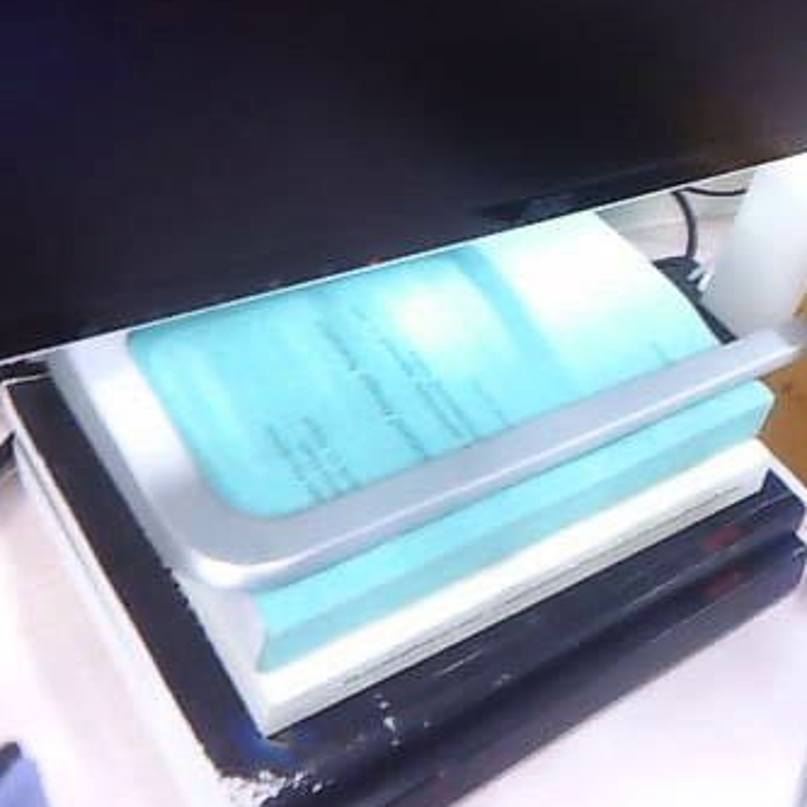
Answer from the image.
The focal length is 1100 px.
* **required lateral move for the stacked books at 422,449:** left
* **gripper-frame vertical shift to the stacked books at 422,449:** down: 0.164 m
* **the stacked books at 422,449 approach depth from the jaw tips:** 0.271 m
